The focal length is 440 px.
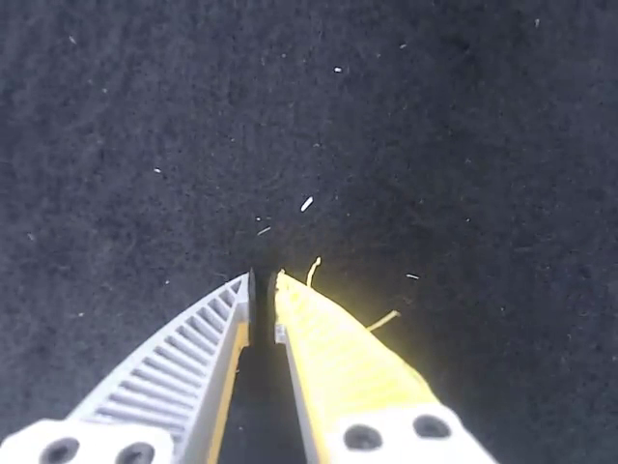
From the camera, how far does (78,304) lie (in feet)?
0.440

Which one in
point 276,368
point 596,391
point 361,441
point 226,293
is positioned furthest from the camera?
point 596,391

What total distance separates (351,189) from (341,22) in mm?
52

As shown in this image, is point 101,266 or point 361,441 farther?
point 101,266

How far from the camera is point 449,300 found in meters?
0.149

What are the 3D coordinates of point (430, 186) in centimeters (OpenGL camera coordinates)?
(4.4, 1.3, -14.5)

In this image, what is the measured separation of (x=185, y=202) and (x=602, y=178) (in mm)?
141

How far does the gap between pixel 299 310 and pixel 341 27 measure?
0.290ft

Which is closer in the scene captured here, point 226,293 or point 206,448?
point 206,448

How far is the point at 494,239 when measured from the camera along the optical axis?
0.149 m

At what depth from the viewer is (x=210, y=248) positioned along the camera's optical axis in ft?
0.454

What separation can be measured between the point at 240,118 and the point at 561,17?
0.112m

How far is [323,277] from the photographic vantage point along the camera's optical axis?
144 millimetres

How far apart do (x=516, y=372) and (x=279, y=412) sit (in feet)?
0.274

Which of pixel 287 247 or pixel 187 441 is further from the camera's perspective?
pixel 287 247

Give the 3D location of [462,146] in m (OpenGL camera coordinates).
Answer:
(0.054, 0.026, -0.146)

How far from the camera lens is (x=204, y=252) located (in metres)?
0.138

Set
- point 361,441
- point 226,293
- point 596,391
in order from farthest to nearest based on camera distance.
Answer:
point 596,391, point 226,293, point 361,441

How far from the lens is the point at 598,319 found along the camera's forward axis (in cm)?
15.7

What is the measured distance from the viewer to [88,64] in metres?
0.128

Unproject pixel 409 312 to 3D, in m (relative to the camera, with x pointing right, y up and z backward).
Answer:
(0.038, -0.029, -0.148)

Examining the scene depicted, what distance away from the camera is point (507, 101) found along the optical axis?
0.146 meters
